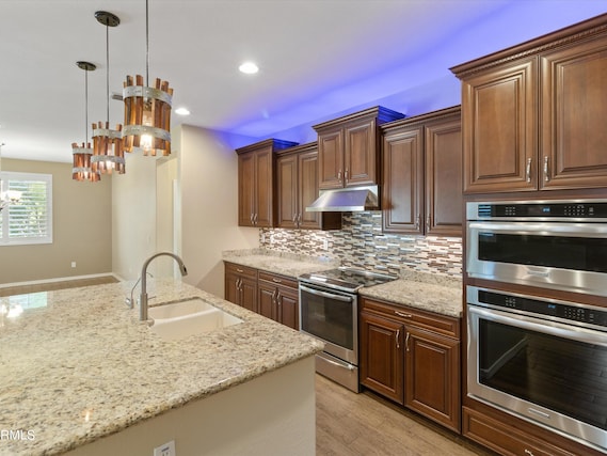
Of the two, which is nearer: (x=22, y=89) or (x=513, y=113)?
(x=513, y=113)

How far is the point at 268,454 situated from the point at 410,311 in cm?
152

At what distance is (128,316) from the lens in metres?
1.85

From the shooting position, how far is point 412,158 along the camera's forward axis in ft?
9.24

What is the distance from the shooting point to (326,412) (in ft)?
8.60

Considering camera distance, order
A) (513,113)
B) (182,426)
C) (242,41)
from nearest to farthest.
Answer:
(182,426) < (513,113) < (242,41)

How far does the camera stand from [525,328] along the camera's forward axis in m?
1.90

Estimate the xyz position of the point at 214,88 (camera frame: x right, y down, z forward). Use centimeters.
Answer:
(-87, -136, 314)

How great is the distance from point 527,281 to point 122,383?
6.86ft

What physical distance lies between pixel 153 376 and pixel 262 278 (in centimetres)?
281

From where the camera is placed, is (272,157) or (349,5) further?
(272,157)

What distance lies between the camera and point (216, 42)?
2324 mm

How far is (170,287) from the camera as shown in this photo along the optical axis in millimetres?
2599

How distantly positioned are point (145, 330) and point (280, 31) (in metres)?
2.06

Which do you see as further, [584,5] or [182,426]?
[584,5]

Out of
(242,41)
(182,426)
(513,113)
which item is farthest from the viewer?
(242,41)

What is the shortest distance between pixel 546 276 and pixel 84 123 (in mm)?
5239

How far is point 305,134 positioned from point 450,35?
2394 millimetres

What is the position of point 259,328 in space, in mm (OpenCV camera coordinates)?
(-226, 515, 1656)

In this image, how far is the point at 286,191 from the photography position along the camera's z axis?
418 centimetres

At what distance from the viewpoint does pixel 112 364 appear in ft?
4.10

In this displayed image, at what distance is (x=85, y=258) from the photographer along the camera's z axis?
762 centimetres

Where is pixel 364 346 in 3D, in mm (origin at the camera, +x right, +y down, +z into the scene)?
(526, 1028, 2810)
